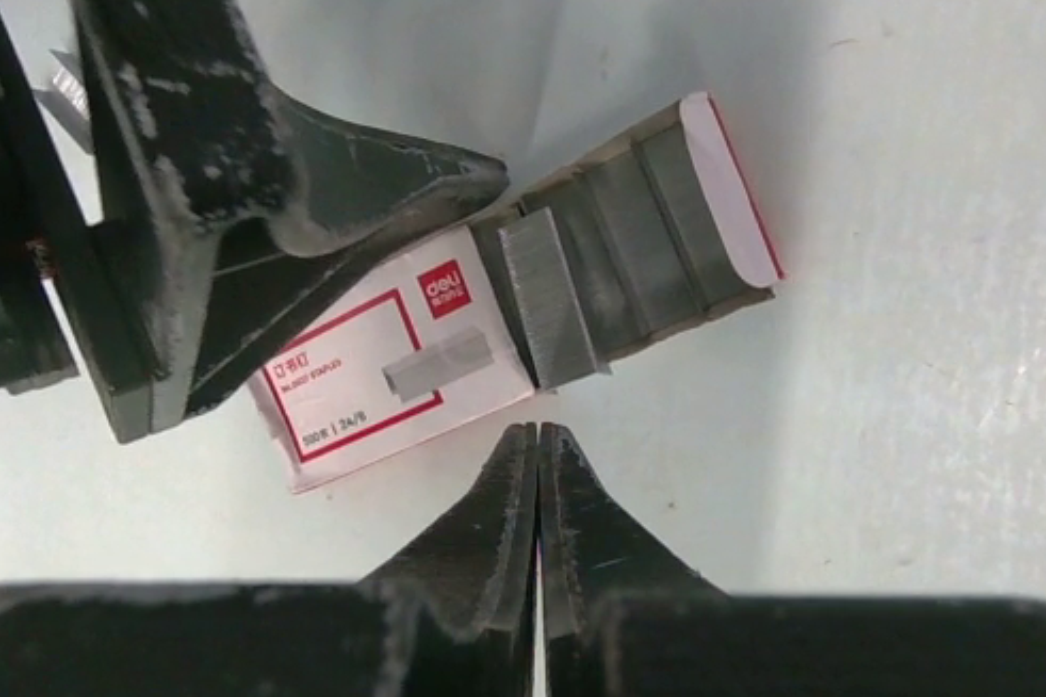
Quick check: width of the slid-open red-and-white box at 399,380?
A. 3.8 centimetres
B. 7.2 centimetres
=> A.
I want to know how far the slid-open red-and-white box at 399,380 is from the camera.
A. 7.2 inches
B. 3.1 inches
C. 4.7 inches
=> A.
